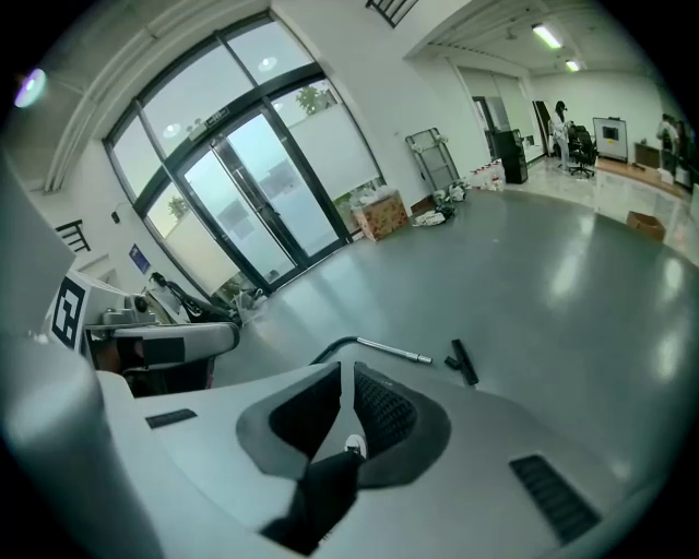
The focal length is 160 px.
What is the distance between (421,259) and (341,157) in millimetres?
1799

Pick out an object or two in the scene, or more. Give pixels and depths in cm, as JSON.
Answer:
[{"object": "cart", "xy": [426, 158], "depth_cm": 190.3}, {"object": "nozzle", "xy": [464, 361], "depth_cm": 64.4}]

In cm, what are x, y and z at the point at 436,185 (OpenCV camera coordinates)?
(127.5, -140.7, 205.3)

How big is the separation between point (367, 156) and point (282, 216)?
59.28 inches

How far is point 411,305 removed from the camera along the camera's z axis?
1.109m

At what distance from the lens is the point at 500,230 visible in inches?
45.83

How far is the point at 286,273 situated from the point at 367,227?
1.405m

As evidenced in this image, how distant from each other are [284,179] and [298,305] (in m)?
1.663

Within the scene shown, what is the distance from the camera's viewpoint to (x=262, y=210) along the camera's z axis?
202.3 centimetres

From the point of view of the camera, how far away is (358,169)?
7.014 ft

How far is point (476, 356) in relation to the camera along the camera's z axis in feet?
2.122

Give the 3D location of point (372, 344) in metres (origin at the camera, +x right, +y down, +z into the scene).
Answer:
(0.153, 0.392, 0.996)

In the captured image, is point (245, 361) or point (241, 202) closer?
point (245, 361)

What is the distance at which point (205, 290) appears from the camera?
88.11 inches

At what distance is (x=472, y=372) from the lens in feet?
1.931

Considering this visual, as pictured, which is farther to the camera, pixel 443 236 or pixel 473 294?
pixel 443 236

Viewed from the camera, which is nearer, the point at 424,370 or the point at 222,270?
the point at 424,370

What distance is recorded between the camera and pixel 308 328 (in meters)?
1.460
